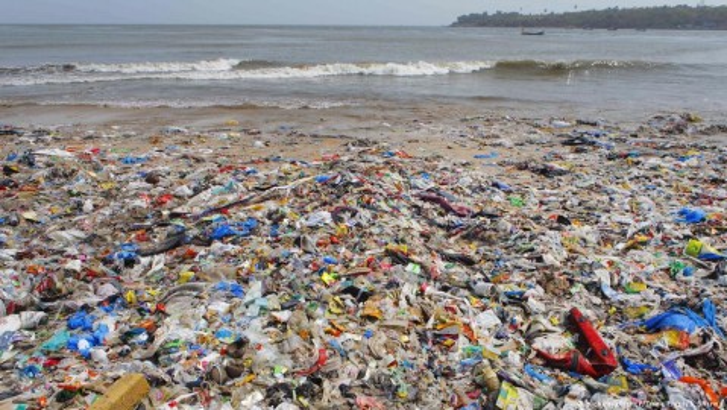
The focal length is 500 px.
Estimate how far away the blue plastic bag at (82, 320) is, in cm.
402.7
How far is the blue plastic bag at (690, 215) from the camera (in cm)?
656.2
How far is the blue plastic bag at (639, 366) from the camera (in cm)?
375.0
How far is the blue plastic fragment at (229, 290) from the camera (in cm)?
446.1
